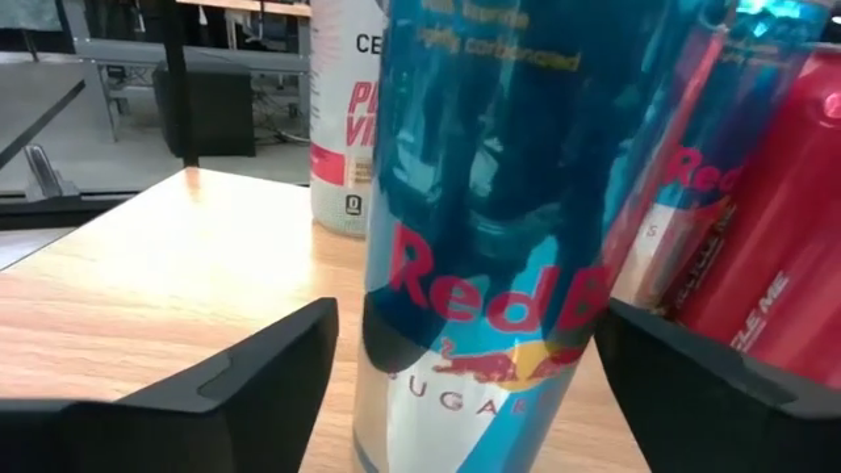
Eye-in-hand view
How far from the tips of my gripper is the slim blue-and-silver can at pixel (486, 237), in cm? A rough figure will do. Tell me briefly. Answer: The separation between the fingertips and the slim blue-and-silver can at pixel (486, 237) measures 5 cm.
